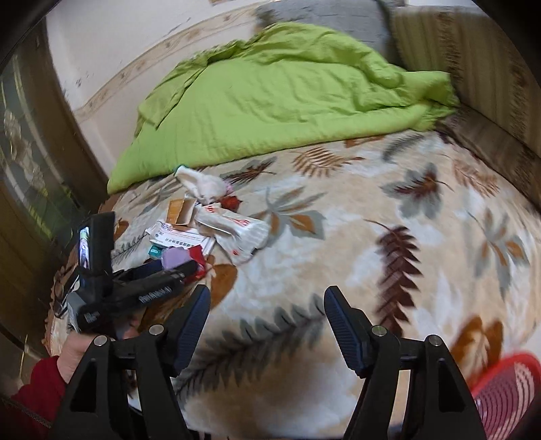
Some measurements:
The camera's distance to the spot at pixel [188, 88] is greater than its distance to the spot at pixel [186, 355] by 47.3 centimetres.
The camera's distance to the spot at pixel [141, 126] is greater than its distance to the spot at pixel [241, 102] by 12.9 centimetres.
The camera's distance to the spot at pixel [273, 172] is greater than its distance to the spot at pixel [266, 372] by 26.9 centimetres.
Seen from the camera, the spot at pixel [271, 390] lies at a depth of 15.7 centimetres.
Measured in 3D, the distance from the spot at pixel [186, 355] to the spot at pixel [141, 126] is 91.2 centimetres.
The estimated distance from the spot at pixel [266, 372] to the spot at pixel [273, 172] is 38.1 centimetres.
